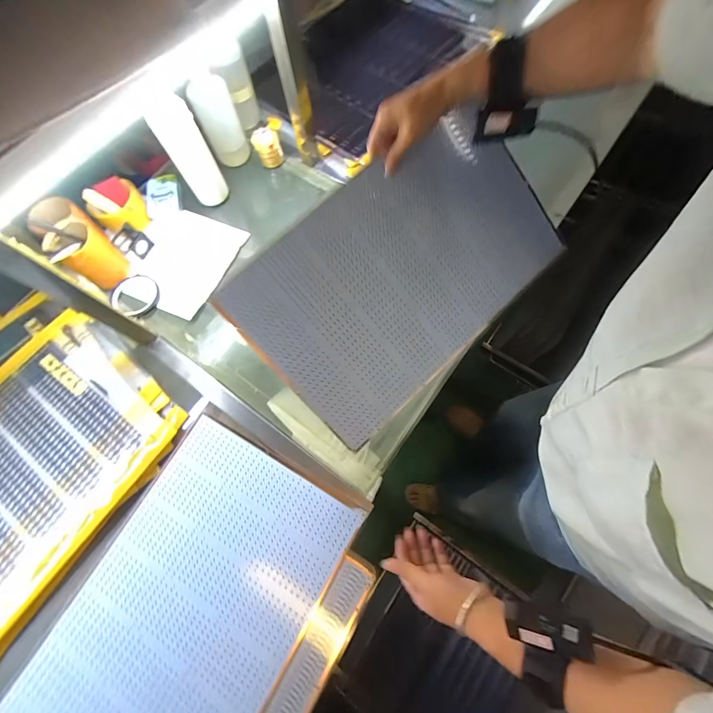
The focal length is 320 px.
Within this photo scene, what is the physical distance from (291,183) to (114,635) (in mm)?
829

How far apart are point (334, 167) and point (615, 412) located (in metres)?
0.704

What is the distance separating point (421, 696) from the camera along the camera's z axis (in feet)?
2.350

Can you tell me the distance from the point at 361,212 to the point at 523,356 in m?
0.846

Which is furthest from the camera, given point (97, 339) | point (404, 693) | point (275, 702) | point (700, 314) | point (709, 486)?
point (404, 693)

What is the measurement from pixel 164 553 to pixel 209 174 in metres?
0.672

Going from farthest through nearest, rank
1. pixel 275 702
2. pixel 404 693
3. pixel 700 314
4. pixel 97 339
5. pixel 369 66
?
pixel 369 66 → pixel 404 693 → pixel 97 339 → pixel 275 702 → pixel 700 314

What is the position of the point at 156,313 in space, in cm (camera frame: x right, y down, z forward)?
(-37.8, -8.0, 60.6)

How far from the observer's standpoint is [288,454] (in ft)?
1.663

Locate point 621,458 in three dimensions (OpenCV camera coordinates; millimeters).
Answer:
(179, 70, 218)

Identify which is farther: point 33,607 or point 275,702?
point 33,607

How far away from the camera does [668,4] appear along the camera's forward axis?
0.899ft

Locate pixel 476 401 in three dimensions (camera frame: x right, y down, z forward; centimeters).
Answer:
(43.8, 16.7, 117.8)

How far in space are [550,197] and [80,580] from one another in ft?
3.347

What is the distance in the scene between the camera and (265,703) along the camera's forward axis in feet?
1.327

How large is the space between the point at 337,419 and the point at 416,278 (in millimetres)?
247

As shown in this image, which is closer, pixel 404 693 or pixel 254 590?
pixel 254 590

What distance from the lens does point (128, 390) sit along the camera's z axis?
54.1 cm

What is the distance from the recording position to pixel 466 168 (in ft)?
1.734

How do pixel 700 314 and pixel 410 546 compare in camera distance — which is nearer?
pixel 700 314

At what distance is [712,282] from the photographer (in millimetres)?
207

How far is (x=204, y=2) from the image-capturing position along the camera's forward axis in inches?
18.60

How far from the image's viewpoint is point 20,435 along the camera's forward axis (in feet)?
1.696
